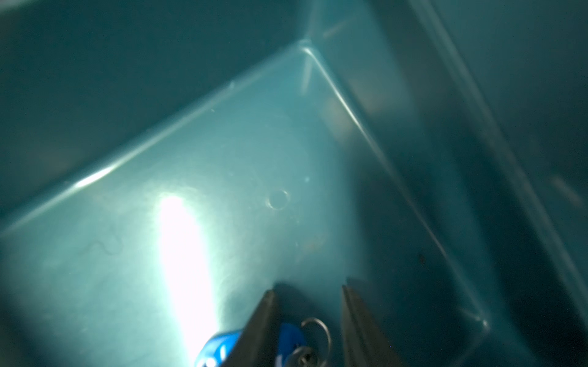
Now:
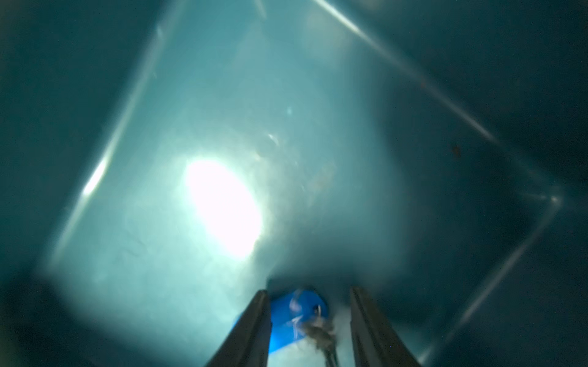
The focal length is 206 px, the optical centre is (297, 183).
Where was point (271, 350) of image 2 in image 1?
out of view
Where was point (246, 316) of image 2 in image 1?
on the gripper
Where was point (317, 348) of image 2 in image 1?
out of view
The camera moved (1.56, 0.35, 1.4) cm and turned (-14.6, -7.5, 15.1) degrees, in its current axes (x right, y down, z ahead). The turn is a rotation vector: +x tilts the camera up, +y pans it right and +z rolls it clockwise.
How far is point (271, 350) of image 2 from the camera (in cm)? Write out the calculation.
In image 1: out of view, so can't triangulate
Depth by eye: about 9.8 cm
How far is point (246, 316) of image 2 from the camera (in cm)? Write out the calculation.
In image 1: it moves with the camera, so can't triangulate
Depth by eye: about 7.9 cm
